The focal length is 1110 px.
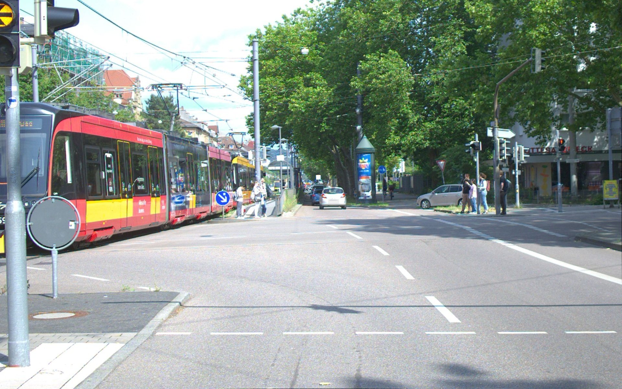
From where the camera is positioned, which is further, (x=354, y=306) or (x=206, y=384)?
(x=354, y=306)

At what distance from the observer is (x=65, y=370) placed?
8815mm

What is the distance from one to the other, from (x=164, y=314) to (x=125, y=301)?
4.93ft

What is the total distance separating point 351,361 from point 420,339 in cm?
138

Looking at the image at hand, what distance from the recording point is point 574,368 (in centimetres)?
886

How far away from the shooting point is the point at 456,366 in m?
9.07

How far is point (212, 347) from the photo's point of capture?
9987mm

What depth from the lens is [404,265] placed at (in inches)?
826

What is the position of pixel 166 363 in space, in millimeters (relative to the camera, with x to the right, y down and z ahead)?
(-1180, 1424, 9188)

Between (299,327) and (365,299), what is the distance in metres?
3.23

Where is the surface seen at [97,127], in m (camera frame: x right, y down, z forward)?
(-5.06, -1.50, 26.60)

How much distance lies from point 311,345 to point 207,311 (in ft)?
9.92

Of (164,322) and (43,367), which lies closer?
(43,367)

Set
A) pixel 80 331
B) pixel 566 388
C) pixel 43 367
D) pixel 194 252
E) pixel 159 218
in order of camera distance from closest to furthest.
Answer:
1. pixel 566 388
2. pixel 43 367
3. pixel 80 331
4. pixel 194 252
5. pixel 159 218

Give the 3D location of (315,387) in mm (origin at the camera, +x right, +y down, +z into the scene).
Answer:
(44, 1434, 8123)

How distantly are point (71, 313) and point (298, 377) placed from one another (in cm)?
470

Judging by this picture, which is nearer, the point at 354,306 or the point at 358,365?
the point at 358,365

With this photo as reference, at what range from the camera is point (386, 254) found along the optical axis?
78.2ft

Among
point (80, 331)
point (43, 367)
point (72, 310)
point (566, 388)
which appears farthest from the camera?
point (72, 310)

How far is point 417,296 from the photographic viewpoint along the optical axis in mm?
14892

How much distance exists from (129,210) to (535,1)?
39.7 meters

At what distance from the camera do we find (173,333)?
11.0 m

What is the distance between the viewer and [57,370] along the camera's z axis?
28.9 ft
